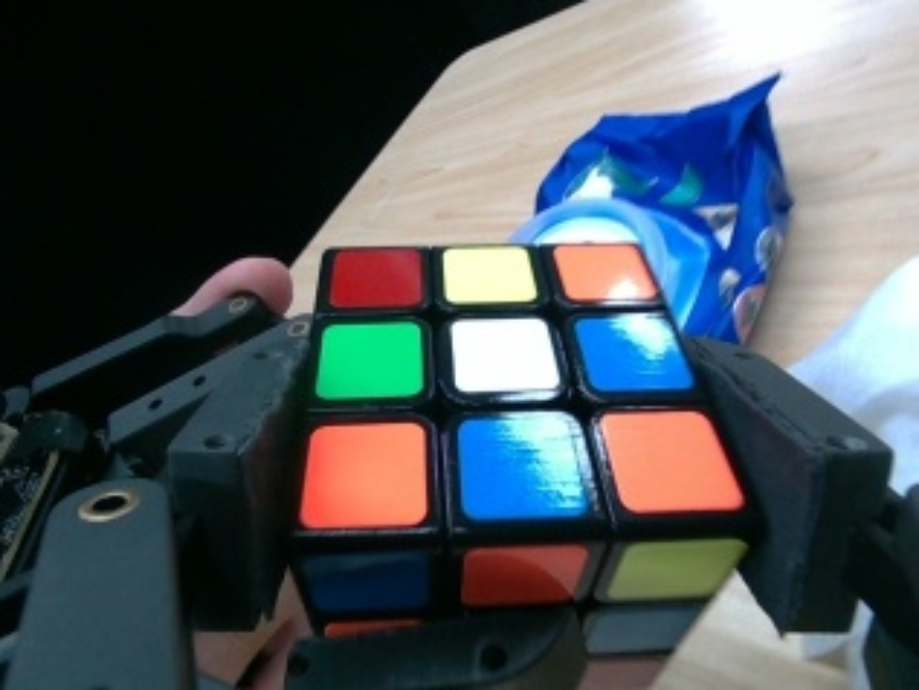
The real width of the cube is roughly six centimetres.
